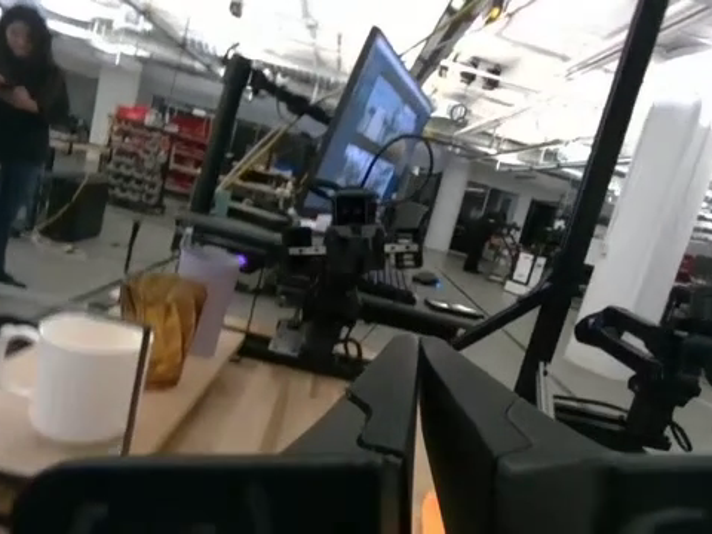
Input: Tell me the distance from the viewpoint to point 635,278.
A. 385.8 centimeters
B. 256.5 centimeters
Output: A
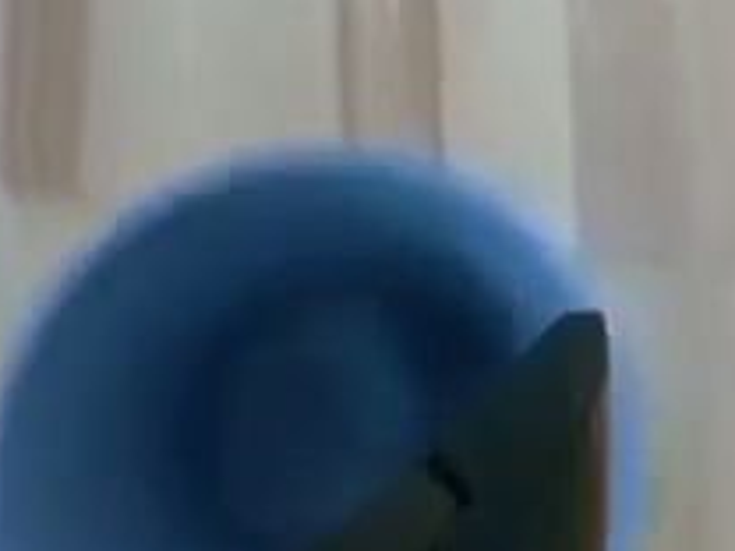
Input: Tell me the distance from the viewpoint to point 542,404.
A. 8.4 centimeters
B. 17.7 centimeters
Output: A
